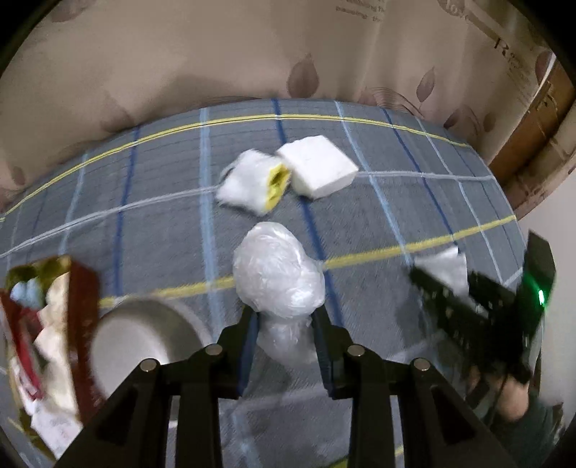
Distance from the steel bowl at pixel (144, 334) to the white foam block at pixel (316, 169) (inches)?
Close to 8.6 inches.
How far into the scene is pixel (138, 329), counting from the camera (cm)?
I'd say 12.9 centimeters.
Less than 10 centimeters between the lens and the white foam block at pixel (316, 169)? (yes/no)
no
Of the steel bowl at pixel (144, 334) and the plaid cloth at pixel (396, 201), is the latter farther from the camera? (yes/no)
yes
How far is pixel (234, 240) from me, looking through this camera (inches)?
Looks like 8.2 inches.
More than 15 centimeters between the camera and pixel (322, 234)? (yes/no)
yes
